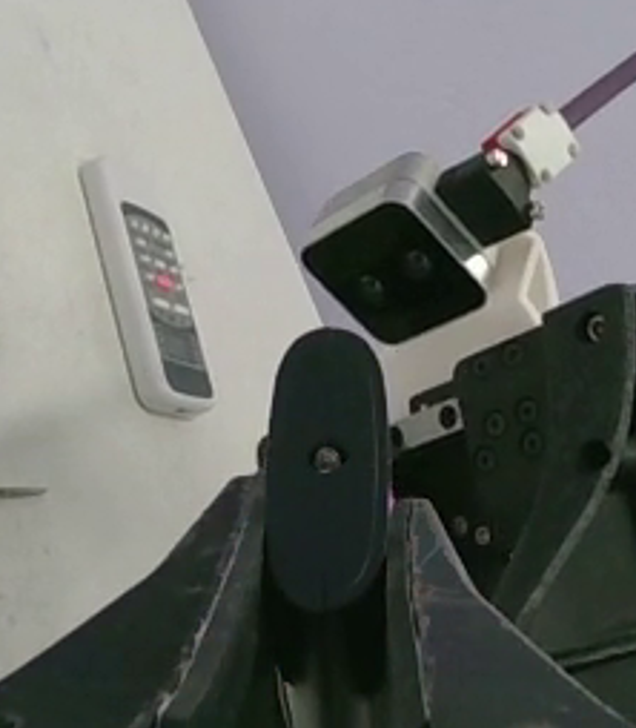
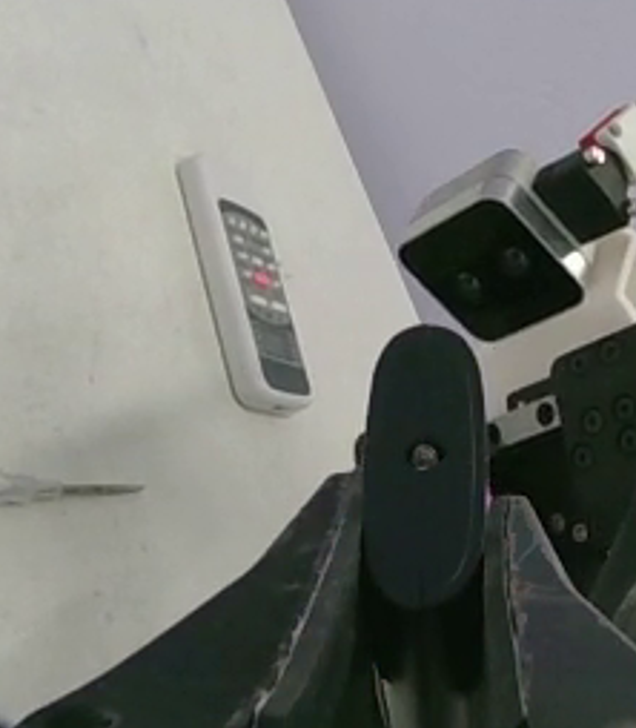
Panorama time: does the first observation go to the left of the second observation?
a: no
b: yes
a: no
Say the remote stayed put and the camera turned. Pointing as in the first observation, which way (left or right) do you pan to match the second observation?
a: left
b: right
a: left
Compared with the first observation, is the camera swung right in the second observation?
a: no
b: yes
a: no
